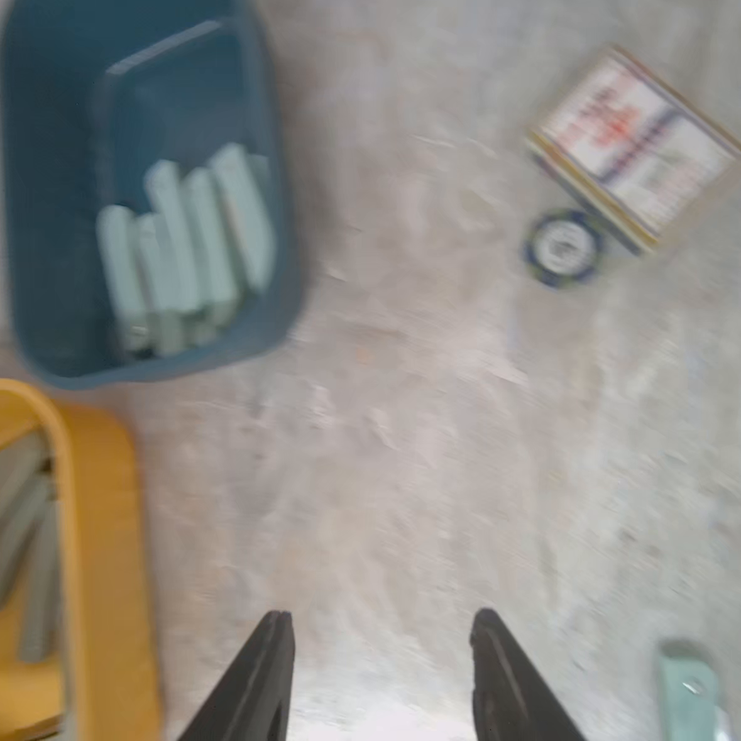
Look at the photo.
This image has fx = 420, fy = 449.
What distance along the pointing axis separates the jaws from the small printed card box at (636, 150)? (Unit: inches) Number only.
7.2

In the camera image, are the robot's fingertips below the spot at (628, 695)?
no

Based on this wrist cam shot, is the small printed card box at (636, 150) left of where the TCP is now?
no

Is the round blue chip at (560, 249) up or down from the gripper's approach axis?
up

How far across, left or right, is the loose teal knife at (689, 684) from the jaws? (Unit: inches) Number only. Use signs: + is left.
-5.8

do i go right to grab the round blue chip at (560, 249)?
yes

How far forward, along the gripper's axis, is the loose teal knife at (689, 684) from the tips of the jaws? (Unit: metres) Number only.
0.059

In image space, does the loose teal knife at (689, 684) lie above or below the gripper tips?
below

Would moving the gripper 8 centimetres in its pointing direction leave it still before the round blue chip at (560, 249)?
yes

